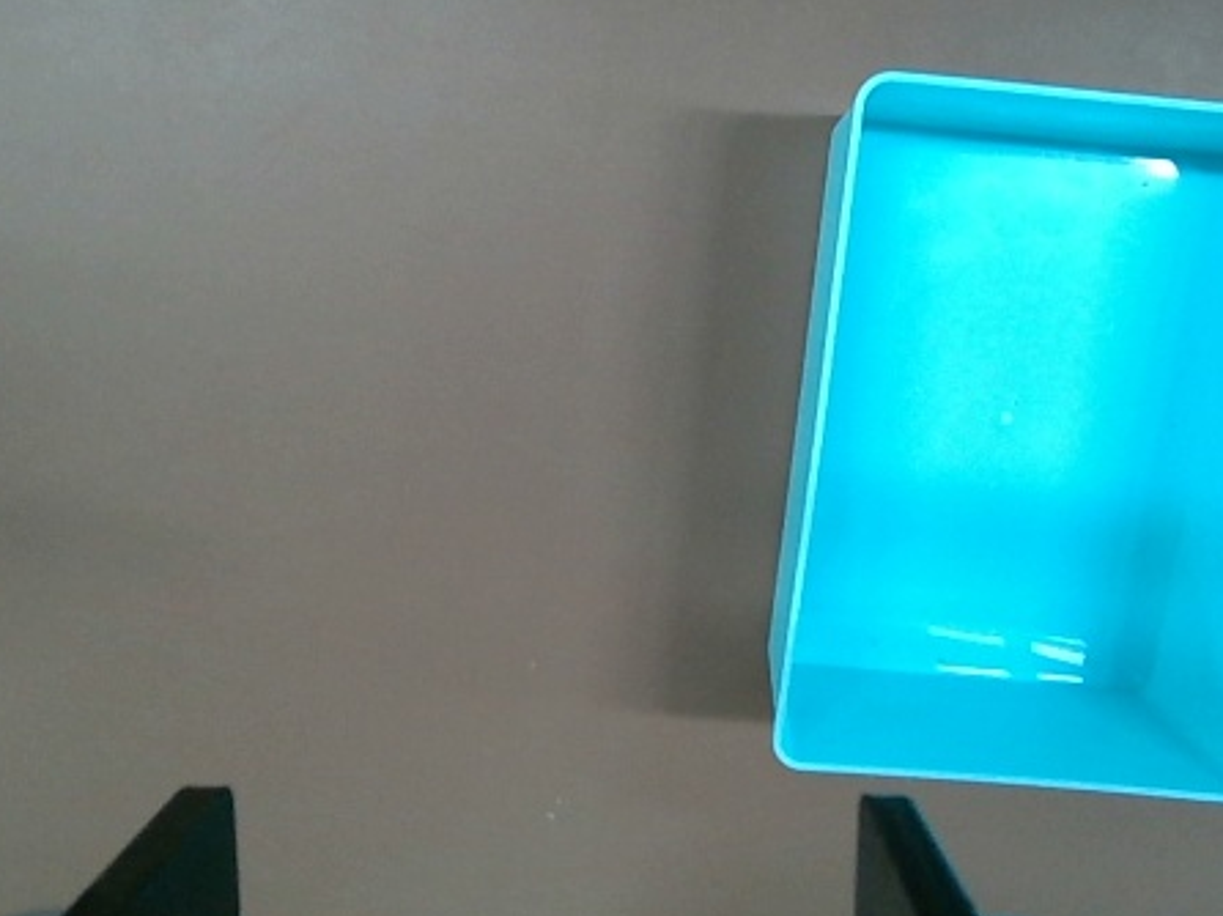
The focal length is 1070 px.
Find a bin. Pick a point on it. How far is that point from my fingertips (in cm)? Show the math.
Where the fingertips would meet: at (556, 818), depth ~ 16.4 cm
Bin: at (815, 429), depth ~ 47.7 cm
Ahead = object depth - fingertip depth = 47.7 - 16.4 = 31.3 cm
Right of the fingertips ~ 9.6 cm
Down from the fingertips ~ -6.1 cm
Straight-line distance = sqrt(ahead**2 + right**2 + down**2) = sqrt(31.3**2 + 9.6**2 + (-6.1)**2) = 33.3 cm
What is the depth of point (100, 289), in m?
0.56
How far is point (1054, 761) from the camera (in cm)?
52.4
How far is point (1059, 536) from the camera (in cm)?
58.6
